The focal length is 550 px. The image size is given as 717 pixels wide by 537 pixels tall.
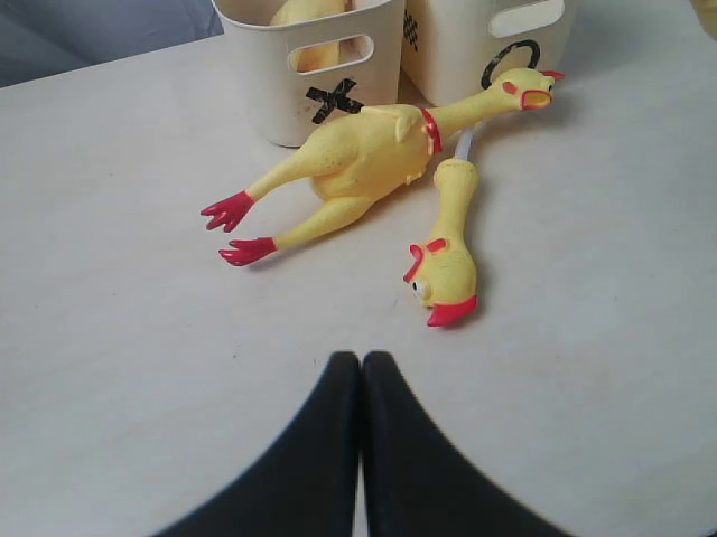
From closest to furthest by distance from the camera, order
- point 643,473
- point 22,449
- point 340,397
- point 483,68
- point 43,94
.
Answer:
point 340,397 < point 643,473 < point 22,449 < point 483,68 < point 43,94

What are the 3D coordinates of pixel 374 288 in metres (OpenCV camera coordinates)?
(0.015, 0.038, 0.467)

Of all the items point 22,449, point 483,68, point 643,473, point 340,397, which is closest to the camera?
point 340,397

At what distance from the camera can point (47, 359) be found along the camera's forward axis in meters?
0.438

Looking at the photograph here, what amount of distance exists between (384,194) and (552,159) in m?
0.181

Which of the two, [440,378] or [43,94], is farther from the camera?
[43,94]

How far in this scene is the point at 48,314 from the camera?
46.5cm

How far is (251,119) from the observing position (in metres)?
0.580

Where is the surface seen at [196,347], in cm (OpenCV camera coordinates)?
(-12.8, 8.3, 44.0)

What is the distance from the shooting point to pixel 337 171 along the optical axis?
470mm

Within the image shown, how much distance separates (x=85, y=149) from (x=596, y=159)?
530 millimetres

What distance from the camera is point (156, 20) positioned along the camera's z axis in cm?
84.1

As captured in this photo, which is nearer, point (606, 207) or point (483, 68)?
point (606, 207)

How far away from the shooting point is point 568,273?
0.469m

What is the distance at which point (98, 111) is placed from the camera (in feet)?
2.083

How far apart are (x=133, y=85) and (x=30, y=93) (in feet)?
0.397

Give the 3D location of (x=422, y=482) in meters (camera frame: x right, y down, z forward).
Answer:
(0.008, 0.030, 0.070)

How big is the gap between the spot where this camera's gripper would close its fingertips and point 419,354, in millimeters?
316

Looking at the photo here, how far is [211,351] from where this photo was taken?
43.6 cm

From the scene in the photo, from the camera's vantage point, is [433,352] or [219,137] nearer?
[433,352]

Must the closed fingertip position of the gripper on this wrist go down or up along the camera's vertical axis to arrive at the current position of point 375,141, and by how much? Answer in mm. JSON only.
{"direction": "up", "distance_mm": 120}

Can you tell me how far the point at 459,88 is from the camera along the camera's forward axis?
0.574 metres

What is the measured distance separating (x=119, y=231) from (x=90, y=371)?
0.470 feet

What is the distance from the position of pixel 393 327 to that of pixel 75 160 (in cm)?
38.6

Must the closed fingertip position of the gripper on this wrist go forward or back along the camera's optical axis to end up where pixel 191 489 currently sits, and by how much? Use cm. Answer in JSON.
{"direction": "forward", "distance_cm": 25.4}

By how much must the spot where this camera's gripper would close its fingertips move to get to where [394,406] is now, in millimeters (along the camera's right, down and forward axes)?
(5, -5, -29)

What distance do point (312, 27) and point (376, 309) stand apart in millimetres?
242
